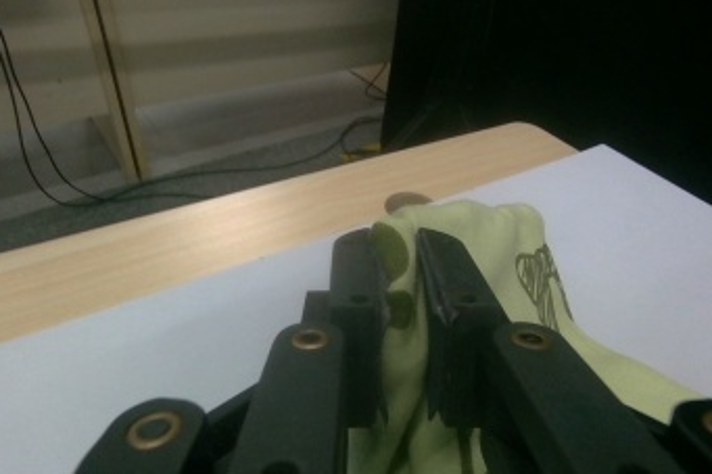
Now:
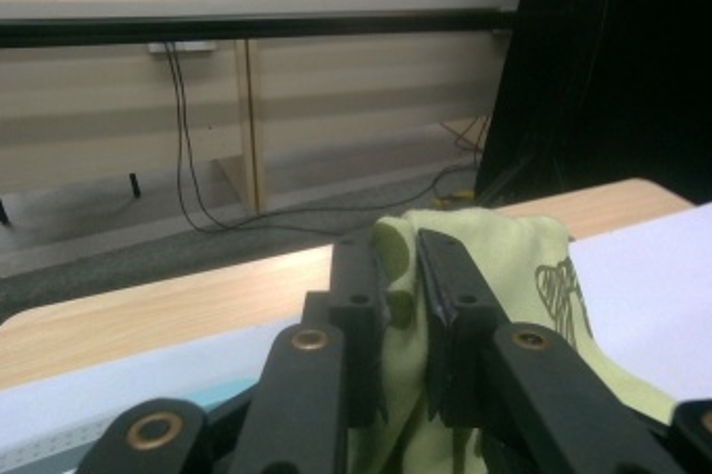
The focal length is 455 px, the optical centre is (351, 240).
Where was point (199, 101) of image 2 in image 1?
[38, 47]
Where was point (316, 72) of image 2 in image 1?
[187, 10]
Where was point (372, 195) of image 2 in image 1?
[274, 153]
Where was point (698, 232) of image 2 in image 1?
[581, 183]
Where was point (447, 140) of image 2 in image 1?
[357, 89]
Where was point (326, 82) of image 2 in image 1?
[202, 23]
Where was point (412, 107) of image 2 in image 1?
[310, 52]
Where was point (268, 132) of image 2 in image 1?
[137, 85]
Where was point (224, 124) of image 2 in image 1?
[76, 76]
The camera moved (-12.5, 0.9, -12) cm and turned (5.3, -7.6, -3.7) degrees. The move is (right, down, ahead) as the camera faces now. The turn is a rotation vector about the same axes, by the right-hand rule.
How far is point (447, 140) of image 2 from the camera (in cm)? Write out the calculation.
Match in image 1: (357, 89)
Lens distortion: small
With the camera's turn undone = (357, 89) rotated by (-5.3, 7.6, 3.7) degrees = (425, 136)
Shift in x = 425 - 447 = -22 px
Pixels from centre = 425 - 351 = 74 px
Depth = (focal length * move right - pixels from centre * move ahead) / shift = (455 * (-12.5) - 74 * (-12)) / (-22) = (-5687.5 - (-888)) / (-22) = -4799.5 / (-22) = 218.2 cm
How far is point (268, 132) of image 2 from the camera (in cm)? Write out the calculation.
Match in image 1: (137, 85)
Lens distortion: small
With the camera's turn undone = (137, 85) rotated by (-5.3, 7.6, 3.7) degrees = (219, 126)
Shift in x = 219 - 268 = -49 px
Pixels from centre = 219 - 351 = -132 px
Depth = (focal length * move right - pixels from centre * move ahead) / shift = (455 * (-12.5) - (-132) * (-12)) / (-49) = (-5687.5 - 1584) / (-49) = -7271.5 / (-49) = 148.4 cm
